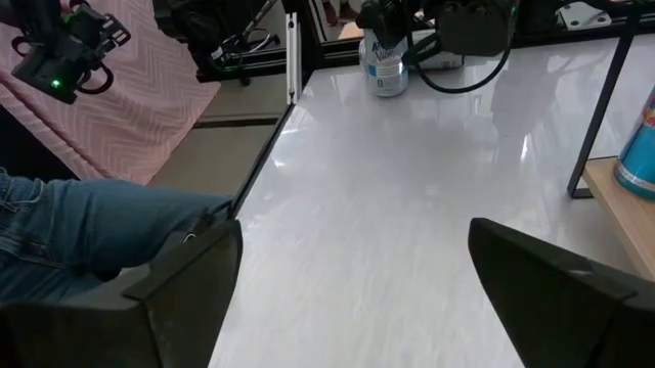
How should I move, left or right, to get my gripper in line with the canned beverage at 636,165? Right.
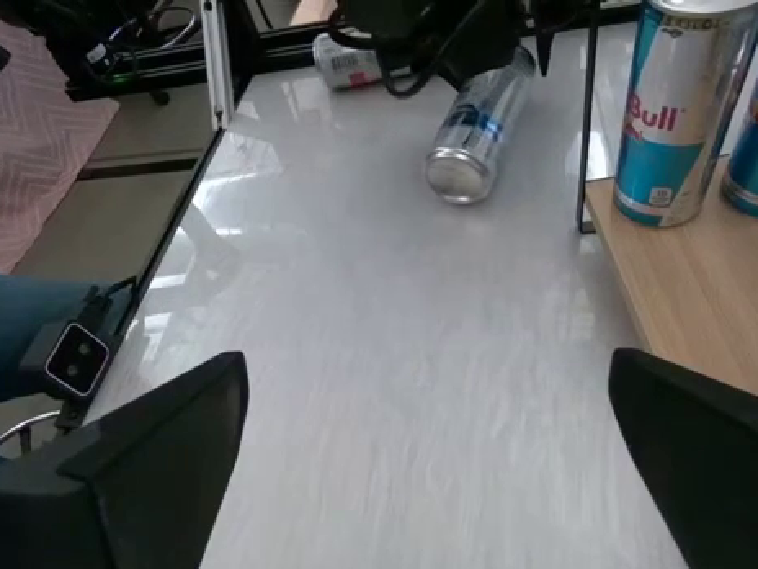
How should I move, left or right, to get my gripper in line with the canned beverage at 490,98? Right.
